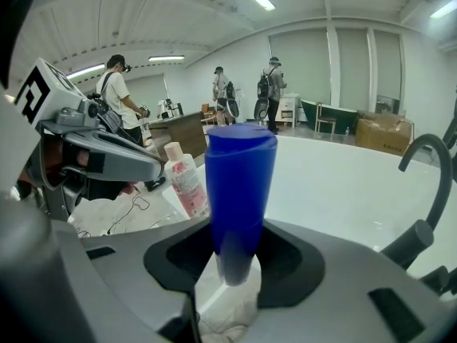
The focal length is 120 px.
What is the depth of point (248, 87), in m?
3.537
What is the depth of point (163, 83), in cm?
434.5
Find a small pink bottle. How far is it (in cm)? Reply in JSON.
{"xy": [179, 167], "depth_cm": 22.7}
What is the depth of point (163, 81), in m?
4.322
